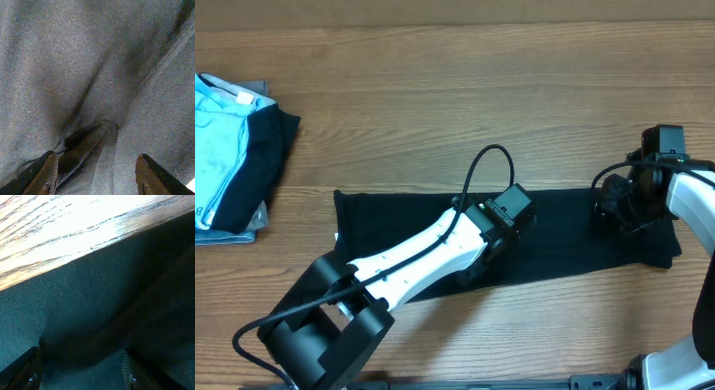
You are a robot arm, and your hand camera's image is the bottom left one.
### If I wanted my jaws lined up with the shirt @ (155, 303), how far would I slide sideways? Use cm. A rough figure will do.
right: 4 cm

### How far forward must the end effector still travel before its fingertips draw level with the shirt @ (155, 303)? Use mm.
6 mm

